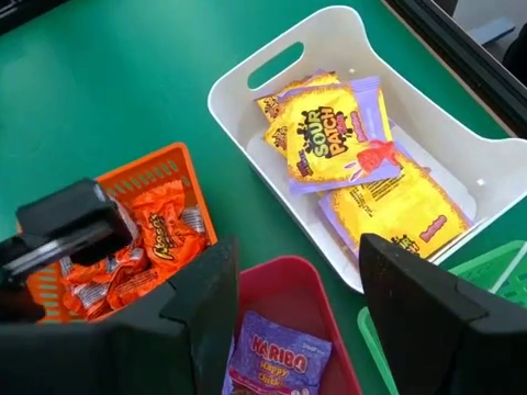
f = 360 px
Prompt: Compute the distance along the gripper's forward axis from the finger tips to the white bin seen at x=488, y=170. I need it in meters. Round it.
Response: That'd be 0.13 meters.

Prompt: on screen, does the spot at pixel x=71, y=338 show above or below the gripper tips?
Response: The spot at pixel x=71, y=338 appears below the gripper tips in the image.

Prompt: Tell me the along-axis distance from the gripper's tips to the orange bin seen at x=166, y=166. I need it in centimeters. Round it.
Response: About 19 centimeters.

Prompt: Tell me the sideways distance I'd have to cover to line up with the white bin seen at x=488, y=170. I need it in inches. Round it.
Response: 5 inches to the right, more or less.

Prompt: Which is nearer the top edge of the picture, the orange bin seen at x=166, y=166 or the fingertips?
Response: The orange bin seen at x=166, y=166 is nearer the top of the picture than the fingertips.

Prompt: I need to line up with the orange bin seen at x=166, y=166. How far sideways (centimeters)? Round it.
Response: Approximately 9 centimeters to the left.

